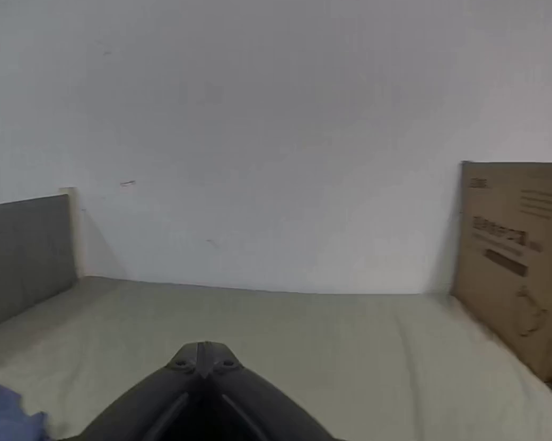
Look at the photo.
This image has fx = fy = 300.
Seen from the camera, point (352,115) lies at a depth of 0.97 meters.
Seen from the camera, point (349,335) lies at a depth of 0.77 meters.
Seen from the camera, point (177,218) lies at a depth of 1.04 meters.
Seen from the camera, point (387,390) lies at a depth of 0.54 meters.
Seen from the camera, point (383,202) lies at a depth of 1.02 meters.
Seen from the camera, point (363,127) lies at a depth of 0.98 meters.
